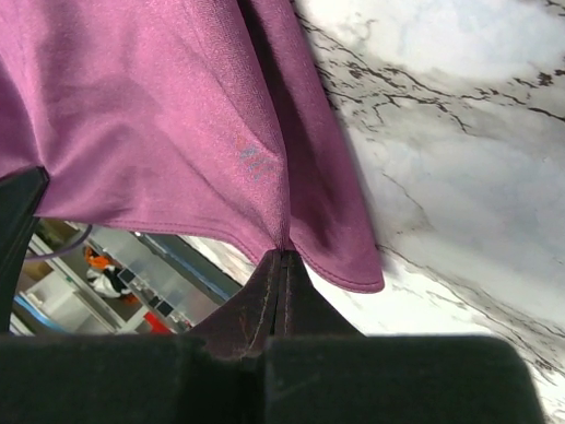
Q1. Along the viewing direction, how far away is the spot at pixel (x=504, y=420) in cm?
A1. 2.9 centimeters

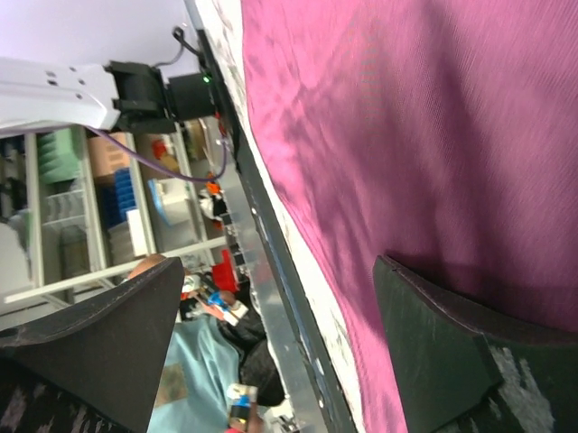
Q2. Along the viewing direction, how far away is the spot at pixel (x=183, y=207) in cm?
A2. 232.1 centimeters

